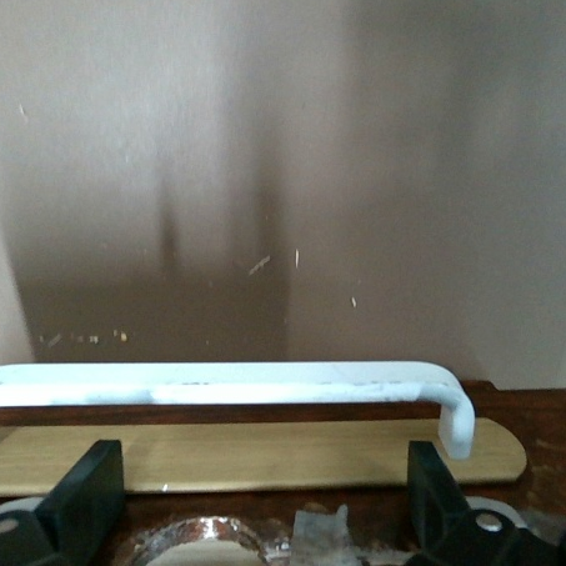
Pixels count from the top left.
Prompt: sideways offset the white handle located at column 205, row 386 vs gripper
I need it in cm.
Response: I'd say 2 cm left.

